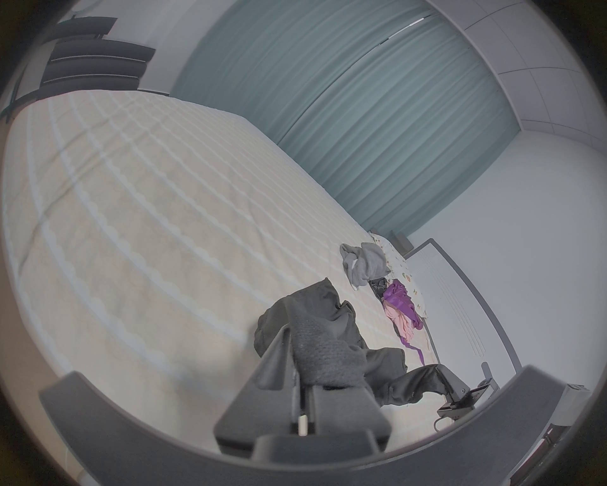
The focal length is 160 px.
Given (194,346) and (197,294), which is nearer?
(194,346)

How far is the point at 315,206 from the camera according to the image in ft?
2.555

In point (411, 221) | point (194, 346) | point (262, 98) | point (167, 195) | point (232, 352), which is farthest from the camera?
point (411, 221)

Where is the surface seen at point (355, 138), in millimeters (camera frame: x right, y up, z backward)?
(482, 957, -1312)

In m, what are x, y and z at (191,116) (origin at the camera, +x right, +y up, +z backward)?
(-0.450, 0.511, -0.478)

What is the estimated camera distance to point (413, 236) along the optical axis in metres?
1.615

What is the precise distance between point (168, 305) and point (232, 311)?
0.085m

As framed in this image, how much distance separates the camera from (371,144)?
4.298ft

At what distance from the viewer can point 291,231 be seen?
1.516ft

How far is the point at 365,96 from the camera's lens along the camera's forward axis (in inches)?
43.09

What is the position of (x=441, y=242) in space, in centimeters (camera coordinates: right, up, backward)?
(129.9, 0.3, -124.5)

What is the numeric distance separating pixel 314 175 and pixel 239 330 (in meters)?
1.570

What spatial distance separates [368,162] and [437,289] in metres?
1.252

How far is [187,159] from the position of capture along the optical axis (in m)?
0.321

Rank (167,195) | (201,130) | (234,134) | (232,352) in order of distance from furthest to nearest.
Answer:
(234,134), (201,130), (167,195), (232,352)

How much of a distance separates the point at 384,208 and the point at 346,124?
92.0 centimetres

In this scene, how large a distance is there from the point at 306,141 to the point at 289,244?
53.93 inches

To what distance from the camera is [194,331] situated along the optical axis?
157 millimetres

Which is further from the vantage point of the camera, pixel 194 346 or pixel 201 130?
pixel 201 130

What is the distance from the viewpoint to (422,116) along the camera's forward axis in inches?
41.91

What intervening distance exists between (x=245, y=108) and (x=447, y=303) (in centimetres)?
239.2

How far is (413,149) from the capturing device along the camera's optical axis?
4.087 ft

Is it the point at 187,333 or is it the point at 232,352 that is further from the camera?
the point at 232,352
